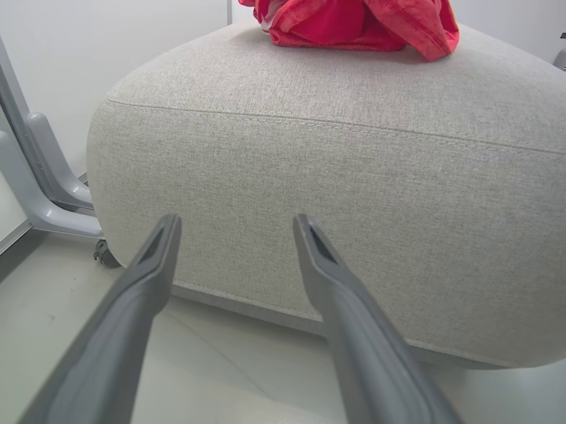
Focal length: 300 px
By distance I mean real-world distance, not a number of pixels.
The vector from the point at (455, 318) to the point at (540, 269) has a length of 7.9 cm.
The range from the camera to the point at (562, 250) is 23.0 cm.
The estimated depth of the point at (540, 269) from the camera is 24.0 cm.
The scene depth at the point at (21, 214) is 46.5 cm.
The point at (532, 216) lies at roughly 22.5 cm from the camera.
